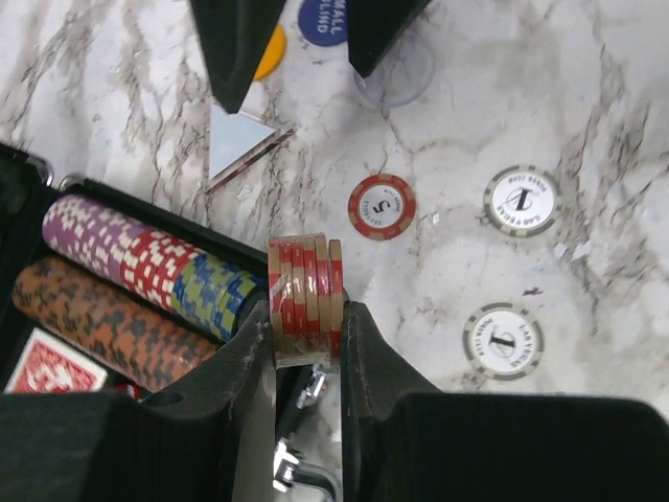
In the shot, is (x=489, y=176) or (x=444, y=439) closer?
(x=444, y=439)

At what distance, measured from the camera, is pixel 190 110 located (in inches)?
12.67

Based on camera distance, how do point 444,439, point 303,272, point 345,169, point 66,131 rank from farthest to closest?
point 66,131
point 345,169
point 303,272
point 444,439

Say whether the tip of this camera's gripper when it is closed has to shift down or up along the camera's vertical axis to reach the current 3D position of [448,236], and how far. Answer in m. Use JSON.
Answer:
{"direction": "up", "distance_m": 0.029}

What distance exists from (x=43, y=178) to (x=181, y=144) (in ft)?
0.292

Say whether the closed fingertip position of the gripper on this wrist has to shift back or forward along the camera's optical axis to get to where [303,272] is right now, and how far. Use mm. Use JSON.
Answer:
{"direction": "back", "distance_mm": 23}

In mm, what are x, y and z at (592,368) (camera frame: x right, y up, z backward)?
(129, -59, -224)

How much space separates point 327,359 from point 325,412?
13.5cm

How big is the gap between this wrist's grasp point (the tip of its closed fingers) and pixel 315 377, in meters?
0.094

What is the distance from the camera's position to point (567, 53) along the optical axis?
0.842 feet

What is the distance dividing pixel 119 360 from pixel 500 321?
20.6 centimetres

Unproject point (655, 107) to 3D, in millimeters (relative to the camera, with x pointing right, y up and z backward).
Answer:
(171, 77, -238)

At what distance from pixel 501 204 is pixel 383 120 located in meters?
0.088

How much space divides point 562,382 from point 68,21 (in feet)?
1.469

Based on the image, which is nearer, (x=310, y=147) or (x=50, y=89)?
(x=310, y=147)

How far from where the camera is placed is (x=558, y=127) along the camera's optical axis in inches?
9.85

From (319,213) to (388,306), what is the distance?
2.80 inches

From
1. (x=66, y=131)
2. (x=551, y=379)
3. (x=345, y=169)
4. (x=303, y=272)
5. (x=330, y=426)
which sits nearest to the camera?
(x=303, y=272)

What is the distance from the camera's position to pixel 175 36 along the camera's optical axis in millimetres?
339

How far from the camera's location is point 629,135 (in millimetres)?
239

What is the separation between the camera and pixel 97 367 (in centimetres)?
27.3

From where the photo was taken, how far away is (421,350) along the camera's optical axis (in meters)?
0.247

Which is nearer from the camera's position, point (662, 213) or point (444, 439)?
point (444, 439)

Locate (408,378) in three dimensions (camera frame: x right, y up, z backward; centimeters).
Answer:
(1.4, -2.4, -8.5)

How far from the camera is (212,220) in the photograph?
0.299 m

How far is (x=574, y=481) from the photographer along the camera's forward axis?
31mm

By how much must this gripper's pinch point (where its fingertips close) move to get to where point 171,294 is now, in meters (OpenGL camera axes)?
(-0.081, -0.003, -0.095)
